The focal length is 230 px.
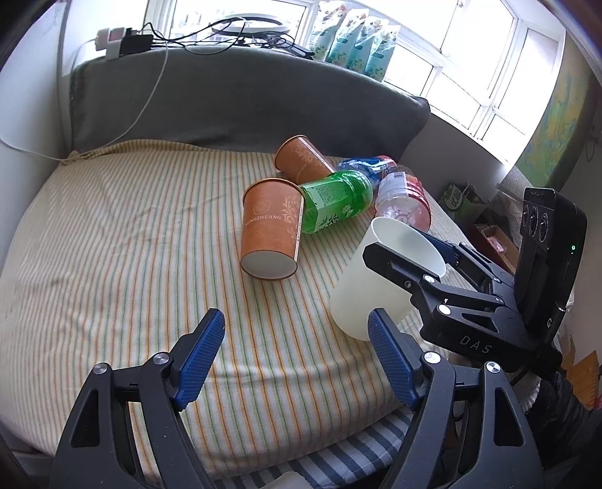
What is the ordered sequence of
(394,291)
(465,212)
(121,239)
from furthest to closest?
1. (465,212)
2. (121,239)
3. (394,291)

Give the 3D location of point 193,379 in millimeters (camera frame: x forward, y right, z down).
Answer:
(72, -39, 49)

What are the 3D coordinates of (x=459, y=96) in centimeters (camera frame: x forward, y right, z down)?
(114.1, 124.0, -117.8)

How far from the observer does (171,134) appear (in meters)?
0.366

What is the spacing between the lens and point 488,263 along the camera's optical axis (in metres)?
0.162

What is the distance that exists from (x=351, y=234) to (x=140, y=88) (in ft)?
1.507

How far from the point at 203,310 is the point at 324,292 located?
0.401ft

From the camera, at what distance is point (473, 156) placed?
0.619 meters

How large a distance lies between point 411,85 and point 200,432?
1768 millimetres

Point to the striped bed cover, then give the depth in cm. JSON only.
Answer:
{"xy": [113, 241], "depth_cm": 20.9}

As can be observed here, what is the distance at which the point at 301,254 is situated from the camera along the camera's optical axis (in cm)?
26.8

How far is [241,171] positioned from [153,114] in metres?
0.227

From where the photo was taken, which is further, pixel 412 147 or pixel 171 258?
pixel 412 147

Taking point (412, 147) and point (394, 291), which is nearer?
point (394, 291)

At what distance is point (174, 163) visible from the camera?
0.329 meters

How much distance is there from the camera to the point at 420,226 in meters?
0.286

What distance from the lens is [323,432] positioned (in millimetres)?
152

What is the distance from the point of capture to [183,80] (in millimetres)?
296
